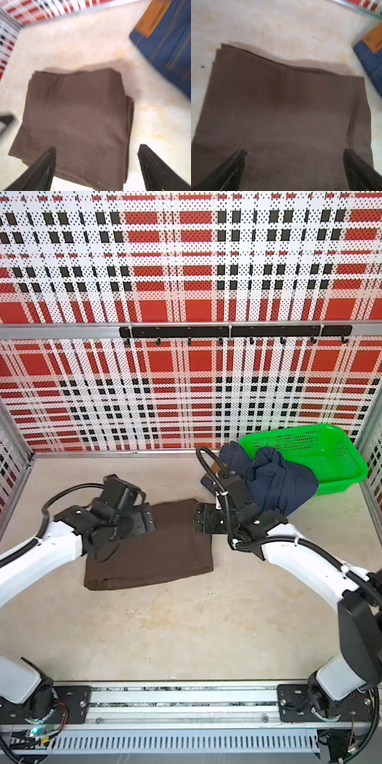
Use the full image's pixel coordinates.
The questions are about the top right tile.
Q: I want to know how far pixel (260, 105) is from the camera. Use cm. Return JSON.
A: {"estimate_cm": 18.6}
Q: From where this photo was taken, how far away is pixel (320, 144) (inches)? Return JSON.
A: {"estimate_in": 7.2}
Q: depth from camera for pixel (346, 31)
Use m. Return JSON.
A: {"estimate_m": 0.311}
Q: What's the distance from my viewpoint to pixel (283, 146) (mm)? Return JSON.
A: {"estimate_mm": 176}
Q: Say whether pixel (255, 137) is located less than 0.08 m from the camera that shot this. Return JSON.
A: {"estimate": false}
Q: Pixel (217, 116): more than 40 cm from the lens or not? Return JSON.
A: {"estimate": false}
